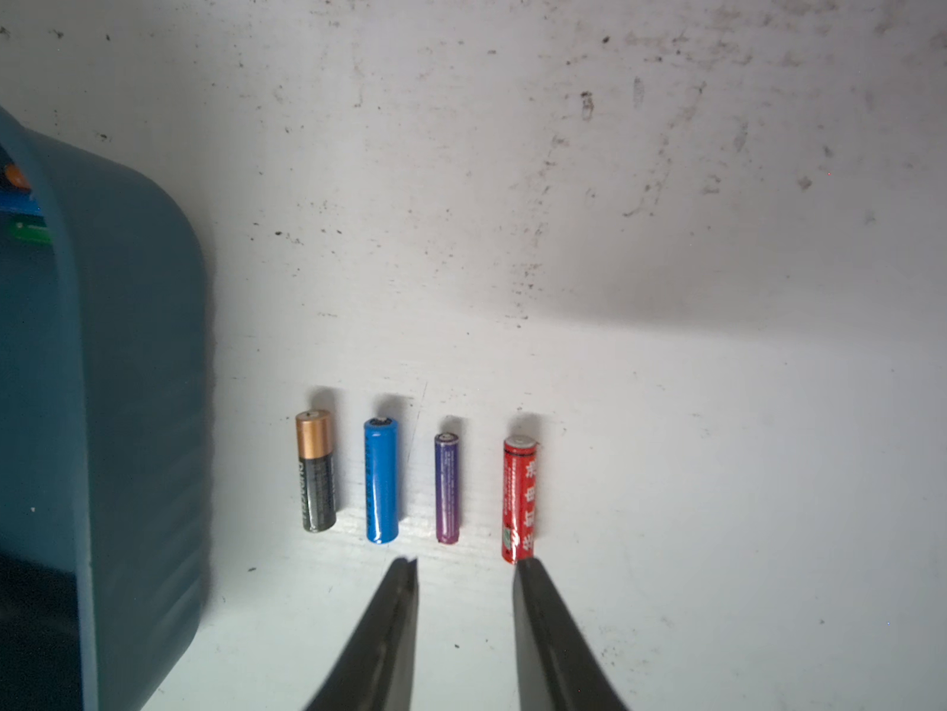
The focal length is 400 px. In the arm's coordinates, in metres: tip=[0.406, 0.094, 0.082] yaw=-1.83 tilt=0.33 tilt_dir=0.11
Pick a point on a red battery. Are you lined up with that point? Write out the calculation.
Red battery: pixel (520, 448)
Spot straight below the gripper: (478, 453)
Gap right in the image ≈ 0.017 m
Gap up in the image ≈ 0.008 m
Image right, in the arm's axes = (cos(yaw), sin(yaw)) = (cos(-1.83), sin(-1.83)) = (-0.256, -0.967)
Image up, in the arm's axes = (-sin(yaw), cos(yaw)) = (0.967, -0.256)
Move = gap right * image right + gap up * image up = 0.017 * (-0.256, -0.967) + 0.008 * (0.967, -0.256) = (0.003, -0.018) m
Target = tip + move = (0.406, 0.094) + (0.003, -0.018) = (0.409, 0.076) m
Length of the move = sqrt(0.003^2 + (-0.018)^2) = 0.018 m
Lined up (within 0.02 m)? 0.018 < 0.02, so yes
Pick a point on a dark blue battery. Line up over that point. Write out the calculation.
Dark blue battery: pixel (382, 472)
Spot straight below the gripper: (478, 453)
Gap right in the image ≈ -0.039 m
Gap up in the image ≈ -0.005 m
Image right, in the arm's axes = (cos(yaw), sin(yaw)) = (cos(-1.83), sin(-1.83)) = (-0.256, -0.967)
Image up, in the arm's axes = (-sin(yaw), cos(yaw)) = (0.967, -0.256)
Move = gap right * image right + gap up * image up = -0.039 * (-0.256, -0.967) + (-0.005) * (0.967, -0.256) = (0.005, 0.039) m
Target = tip + move = (0.406, 0.094) + (0.005, 0.039) = (0.411, 0.133) m
Length of the move = sqrt(0.005^2 + 0.039^2) = 0.039 m
Already lined up (within 0.02 m)? 0.039 >= 0.02, so no
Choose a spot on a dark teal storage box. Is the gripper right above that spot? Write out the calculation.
Dark teal storage box: pixel (47, 391)
Spot straight below the gripper: (478, 453)
Gap right in the image ≈ -0.204 m
Gap up in the image ≈ 0.018 m
Image right, in the arm's axes = (cos(yaw), sin(yaw)) = (cos(-1.83), sin(-1.83)) = (-0.256, -0.967)
Image up, in the arm's axes = (-sin(yaw), cos(yaw)) = (0.967, -0.256)
Move = gap right * image right + gap up * image up = -0.204 * (-0.256, -0.967) + 0.018 * (0.967, -0.256) = (0.070, 0.193) m
Target = tip + move = (0.406, 0.094) + (0.070, 0.193) = (0.476, 0.287) m
Length of the move = sqrt(0.070^2 + 0.193^2) = 0.205 m
Lined up (within 0.02 m)? 0.205 >= 0.02, so no
